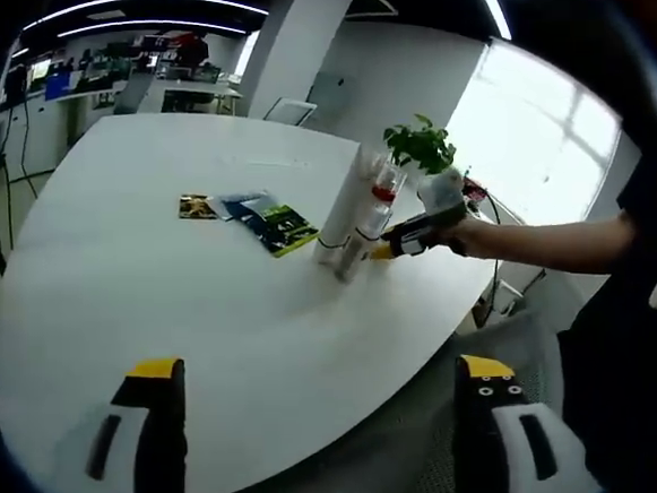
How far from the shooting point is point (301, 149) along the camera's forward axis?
81.4 cm

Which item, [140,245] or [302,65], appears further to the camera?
[302,65]

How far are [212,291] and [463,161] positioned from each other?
8.779ft

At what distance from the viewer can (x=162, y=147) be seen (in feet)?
1.533

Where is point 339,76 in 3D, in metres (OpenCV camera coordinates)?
(0.191, -2.590, 2.959)

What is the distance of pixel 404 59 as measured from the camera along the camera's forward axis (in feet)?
7.390

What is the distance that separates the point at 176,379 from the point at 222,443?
0.384 feet

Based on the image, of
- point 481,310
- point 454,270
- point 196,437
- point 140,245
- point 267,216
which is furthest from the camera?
point 481,310

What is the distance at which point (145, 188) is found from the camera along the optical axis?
1.075 ft

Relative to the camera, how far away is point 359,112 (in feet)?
9.504

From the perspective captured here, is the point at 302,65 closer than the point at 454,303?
No

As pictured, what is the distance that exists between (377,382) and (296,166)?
1.906ft

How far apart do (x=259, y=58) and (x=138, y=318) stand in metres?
3.154

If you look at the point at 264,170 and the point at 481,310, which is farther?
the point at 481,310

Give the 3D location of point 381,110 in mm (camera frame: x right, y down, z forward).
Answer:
(693, -1757, 2669)

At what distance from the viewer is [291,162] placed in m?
0.667

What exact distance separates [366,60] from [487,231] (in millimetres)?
3494

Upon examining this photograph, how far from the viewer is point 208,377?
171 mm

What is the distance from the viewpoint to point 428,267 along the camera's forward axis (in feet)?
1.603

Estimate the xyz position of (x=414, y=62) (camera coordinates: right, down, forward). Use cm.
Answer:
(108.8, -229.9, 218.1)

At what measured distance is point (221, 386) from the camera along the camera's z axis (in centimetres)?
17.0

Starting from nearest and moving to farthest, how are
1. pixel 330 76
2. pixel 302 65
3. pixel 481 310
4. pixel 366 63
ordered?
1. pixel 481 310
2. pixel 302 65
3. pixel 366 63
4. pixel 330 76

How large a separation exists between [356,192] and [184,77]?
3.940 metres
